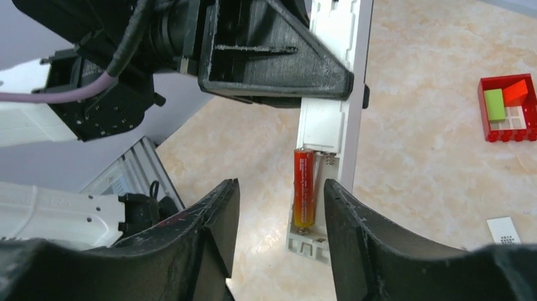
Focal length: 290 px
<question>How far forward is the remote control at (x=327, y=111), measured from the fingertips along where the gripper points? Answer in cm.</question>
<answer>Looks like 3.2 centimetres.</answer>
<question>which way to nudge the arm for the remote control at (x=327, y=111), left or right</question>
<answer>Easy: right.</answer>
